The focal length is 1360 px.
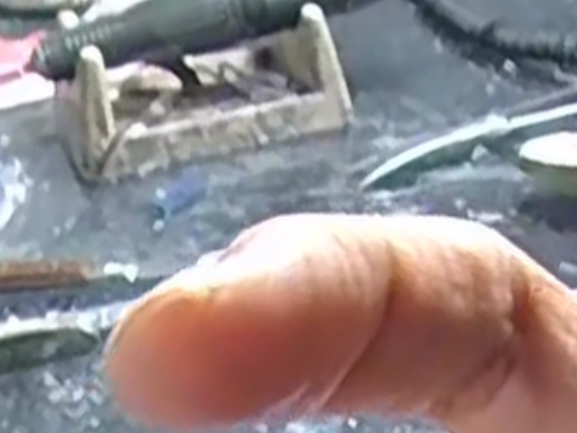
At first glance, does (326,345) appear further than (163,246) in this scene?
No

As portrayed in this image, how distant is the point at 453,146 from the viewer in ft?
1.549

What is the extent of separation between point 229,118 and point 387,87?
0.069 metres

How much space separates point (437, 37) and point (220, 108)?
11.9 cm

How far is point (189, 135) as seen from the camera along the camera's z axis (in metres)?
0.489

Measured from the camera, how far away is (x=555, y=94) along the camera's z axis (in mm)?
510

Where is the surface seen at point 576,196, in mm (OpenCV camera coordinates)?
(92, -6, 430)

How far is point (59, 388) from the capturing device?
373 mm

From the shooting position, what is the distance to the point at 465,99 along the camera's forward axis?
51.5 centimetres

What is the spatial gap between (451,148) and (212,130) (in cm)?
8.6

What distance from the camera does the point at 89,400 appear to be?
36.6 cm

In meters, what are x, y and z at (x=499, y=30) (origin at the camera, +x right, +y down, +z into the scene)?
(0.085, -0.075, 0.544)

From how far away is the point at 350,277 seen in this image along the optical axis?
0.101 metres

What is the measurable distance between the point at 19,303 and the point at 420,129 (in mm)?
163

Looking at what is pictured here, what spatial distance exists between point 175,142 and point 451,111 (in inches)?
4.03

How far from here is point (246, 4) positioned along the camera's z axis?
49.4 cm

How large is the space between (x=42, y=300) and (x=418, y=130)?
156mm

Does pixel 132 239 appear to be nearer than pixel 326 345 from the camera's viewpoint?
No

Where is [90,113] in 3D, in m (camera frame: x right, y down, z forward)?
(-0.067, -0.035, 0.474)

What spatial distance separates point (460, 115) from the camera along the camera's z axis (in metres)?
0.499
